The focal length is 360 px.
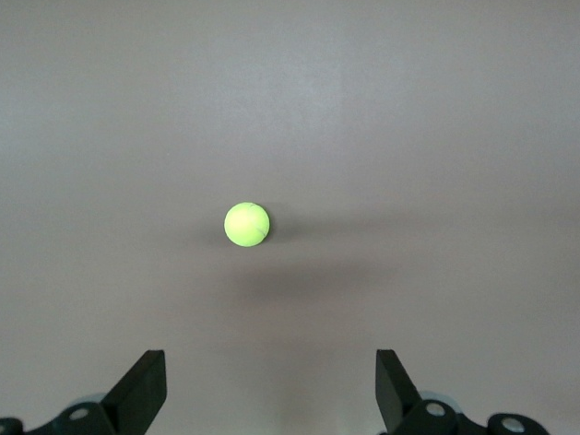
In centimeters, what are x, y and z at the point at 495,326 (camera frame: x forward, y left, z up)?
(56.4, -33.1, -17.6)

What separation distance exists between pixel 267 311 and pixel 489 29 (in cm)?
52.0

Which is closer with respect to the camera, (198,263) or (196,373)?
(198,263)

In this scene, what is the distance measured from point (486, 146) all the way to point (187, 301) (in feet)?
1.70

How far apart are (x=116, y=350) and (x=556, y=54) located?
80.9 cm

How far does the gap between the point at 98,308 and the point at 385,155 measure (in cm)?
52.5

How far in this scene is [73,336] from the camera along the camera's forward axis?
1.986 feet

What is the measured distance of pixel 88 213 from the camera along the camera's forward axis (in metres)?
0.56

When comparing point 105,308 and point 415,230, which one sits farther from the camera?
point 105,308

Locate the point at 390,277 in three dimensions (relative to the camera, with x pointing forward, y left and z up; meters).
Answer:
(0.557, -0.157, -0.095)

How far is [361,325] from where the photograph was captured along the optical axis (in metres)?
0.57

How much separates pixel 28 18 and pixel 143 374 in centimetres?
59.8

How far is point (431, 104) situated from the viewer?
506 millimetres

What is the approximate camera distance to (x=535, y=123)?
1.653 feet

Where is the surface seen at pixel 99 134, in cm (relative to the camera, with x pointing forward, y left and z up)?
(53.7, 28.6, 12.5)

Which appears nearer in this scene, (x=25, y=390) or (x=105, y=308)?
(x=105, y=308)

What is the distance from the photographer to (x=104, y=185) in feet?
1.81

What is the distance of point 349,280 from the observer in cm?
56.1

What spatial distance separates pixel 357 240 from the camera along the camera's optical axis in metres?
0.55

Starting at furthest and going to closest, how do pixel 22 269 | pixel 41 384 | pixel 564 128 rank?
pixel 41 384 > pixel 22 269 > pixel 564 128

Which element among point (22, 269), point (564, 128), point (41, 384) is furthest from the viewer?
point (41, 384)

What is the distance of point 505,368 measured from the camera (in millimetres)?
576

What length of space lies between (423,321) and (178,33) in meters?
0.57
